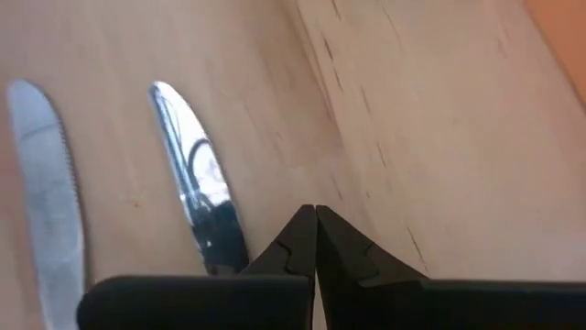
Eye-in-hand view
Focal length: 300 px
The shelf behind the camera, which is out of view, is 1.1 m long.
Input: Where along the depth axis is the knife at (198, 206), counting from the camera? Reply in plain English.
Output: It's roughly 12.0 centimeters from the lens.
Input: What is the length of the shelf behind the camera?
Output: 1.1 m
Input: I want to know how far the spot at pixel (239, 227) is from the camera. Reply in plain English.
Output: Estimated at 11.9 centimeters.
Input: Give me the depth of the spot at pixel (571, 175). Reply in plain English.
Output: Somewhere near 13.0 centimeters.
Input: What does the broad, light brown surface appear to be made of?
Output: It appears to be made of wood.
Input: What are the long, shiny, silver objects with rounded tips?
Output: They appear to be table knives.
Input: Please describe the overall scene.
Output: Two silver table knives lie side by side on a light brown surface with visible grain. A black gripper extends into view from the bottom edge, and a patch of orange is visible in the upper right corner.
